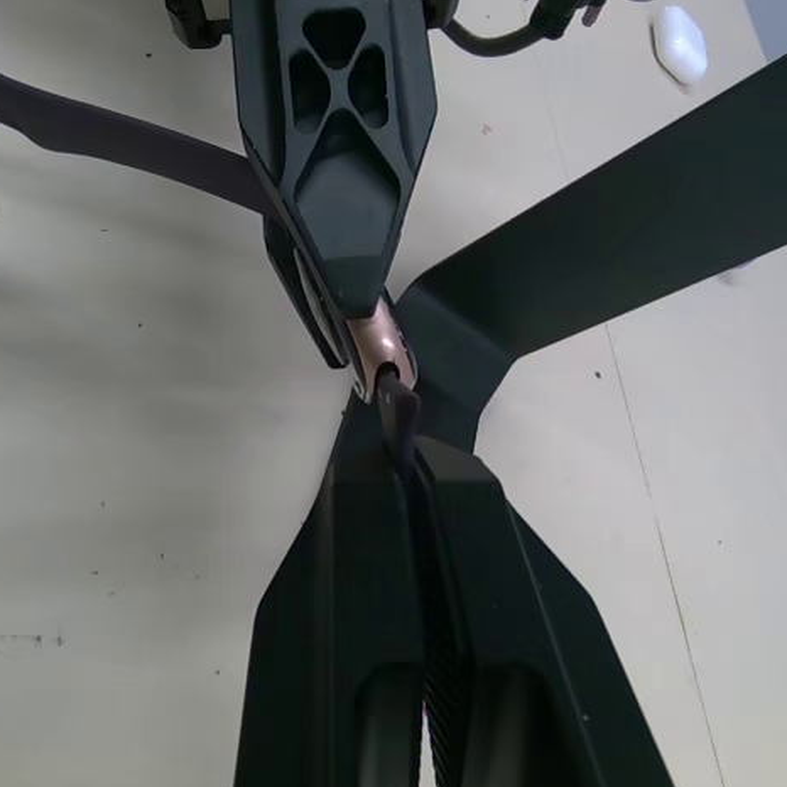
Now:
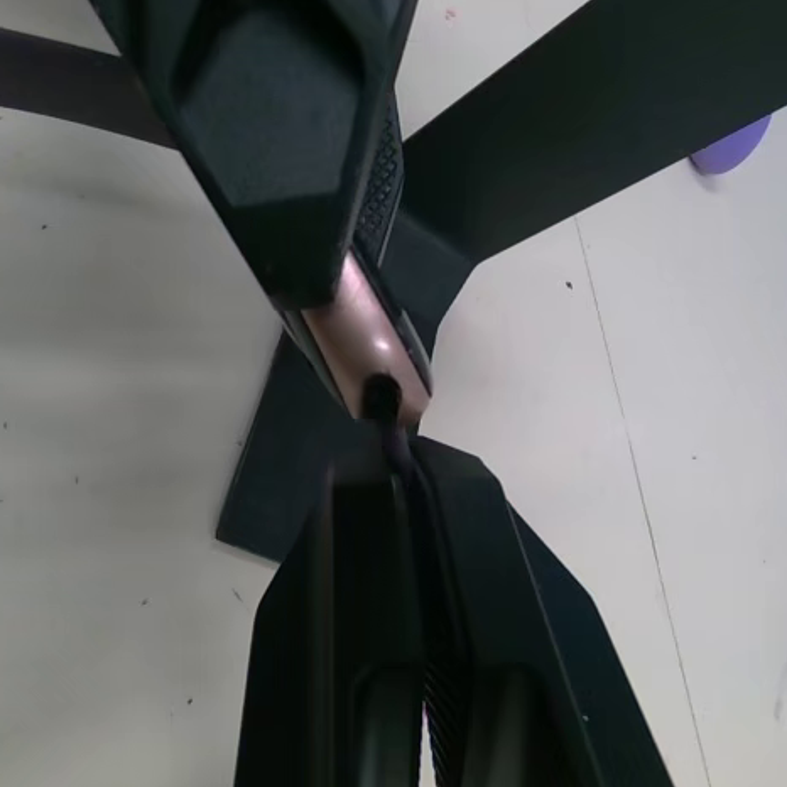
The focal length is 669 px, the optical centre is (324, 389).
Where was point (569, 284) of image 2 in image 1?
[598, 374]
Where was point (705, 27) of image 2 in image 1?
[730, 176]
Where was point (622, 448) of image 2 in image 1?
[651, 532]
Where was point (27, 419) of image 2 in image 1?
[123, 499]
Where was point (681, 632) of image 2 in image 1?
[712, 717]
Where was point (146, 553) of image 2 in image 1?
[221, 625]
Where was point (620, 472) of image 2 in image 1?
[649, 555]
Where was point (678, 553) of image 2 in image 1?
[706, 636]
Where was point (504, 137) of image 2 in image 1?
[548, 253]
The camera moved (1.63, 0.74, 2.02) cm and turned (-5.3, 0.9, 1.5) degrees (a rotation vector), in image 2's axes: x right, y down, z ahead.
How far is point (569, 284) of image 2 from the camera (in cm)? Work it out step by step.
Same point in image 1: (598, 374)
Lens distortion: small
With the camera's turn undone = (598, 374) rotated by (5.3, -0.9, -1.5) degrees = (586, 305)
Shift in y = 305 - 284 = 21 px
Pixels from centre = 305 - 389 = -84 px
Depth = (focal length * move down - pixels from centre * move ahead) / shift = (669 * 0.74 - (-84) * 2.02) / 21 = (495.06 - (-169.68)) / 21 = 664.74 / 21 = 31.7 cm
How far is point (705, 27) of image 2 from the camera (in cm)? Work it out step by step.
Same point in image 1: (730, 176)
Lens distortion: too large to triangulate
Depth ≈ 15.1 cm
